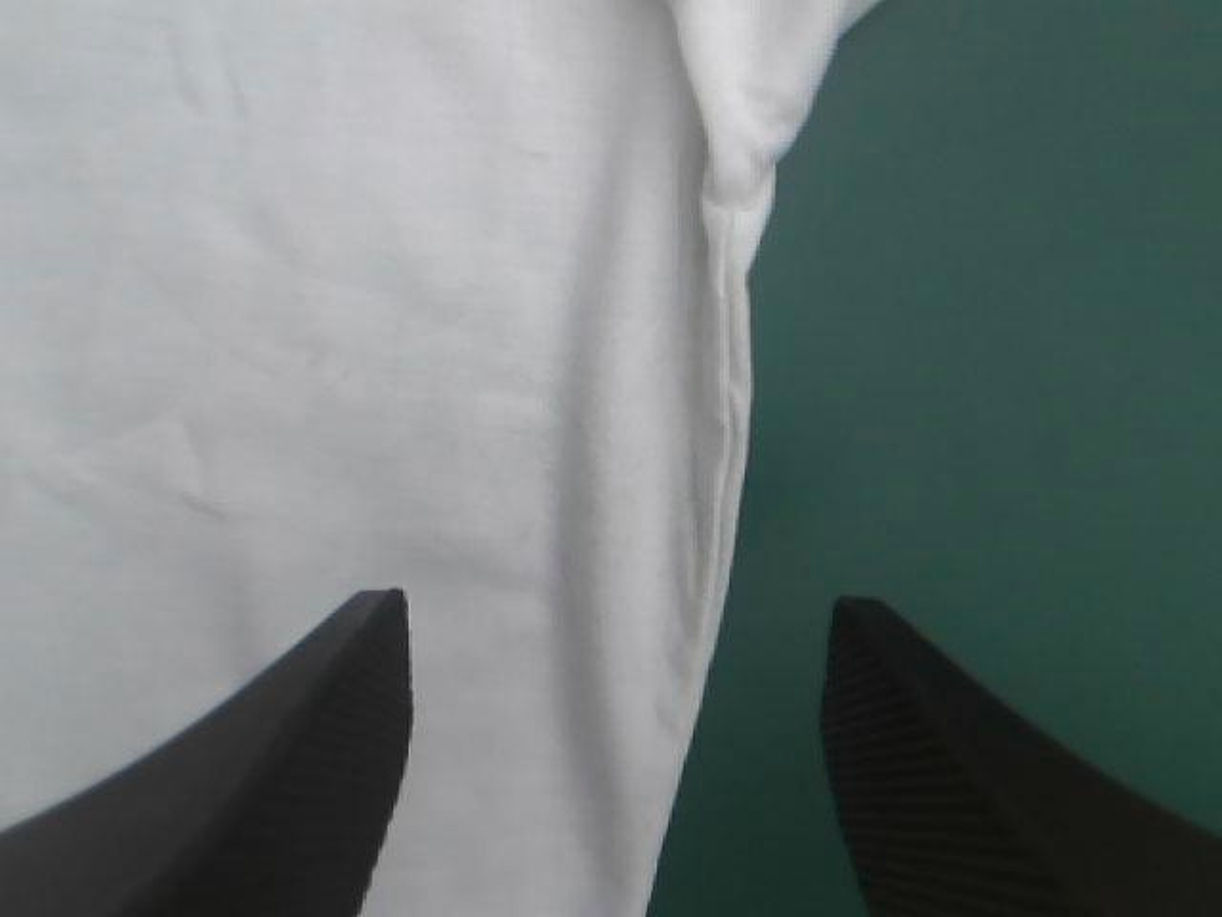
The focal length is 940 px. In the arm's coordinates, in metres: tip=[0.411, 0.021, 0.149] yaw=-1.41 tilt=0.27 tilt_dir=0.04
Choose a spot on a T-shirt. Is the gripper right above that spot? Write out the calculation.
T-shirt: at (344, 289)
Going straight down, the gripper lands at: (603, 540)
Error right in the image ≈ -0.052 m
Error up in the image ≈ 0.049 m
Image right, in the arm's axes = (cos(yaw), sin(yaw)) = (cos(-1.41), sin(-1.41)) = (0.160, -0.987)
Image up, in the arm's axes = (-sin(yaw), cos(yaw)) = (0.987, 0.160)
Move = error right × image right + error up × image up = -0.052 × (0.160, -0.987) + 0.049 × (0.987, 0.160) = (0.040, 0.059) m
Goal = tip + move = (0.411, 0.021) + (0.040, 0.059) = (0.451, 0.080) m
Length of the move = √(0.040² + 0.059²) = 0.071 m
Lined up (within 0.02 m)? 0.071 ≥ 0.02, so no
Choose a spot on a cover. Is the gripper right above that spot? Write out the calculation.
Cover: at (640, 421)
Going straight down, the gripper lands at: (603, 540)
Error right in the image ≈ 0.007 m
Error up in the image ≈ 0.024 m
Image right, in the arm's axes = (cos(yaw), sin(yaw)) = (cos(-1.41), sin(-1.41)) = (0.160, -0.987)
Image up, in the arm's axes = (-sin(yaw), cos(yaw)) = (0.987, 0.160)
Move = error right × image right + error up × image up = 0.007 × (0.160, -0.987) + 0.024 × (0.987, 0.160) = (0.025, -0.003) m
Goal = tip + move = (0.411, 0.021) + (0.025, -0.003) = (0.436, 0.018) m
Length of the move = √(0.025² + (-0.003)²) = 0.025 m
Lined up (within 0.02 m)? 0.025 ≥ 0.02, so no
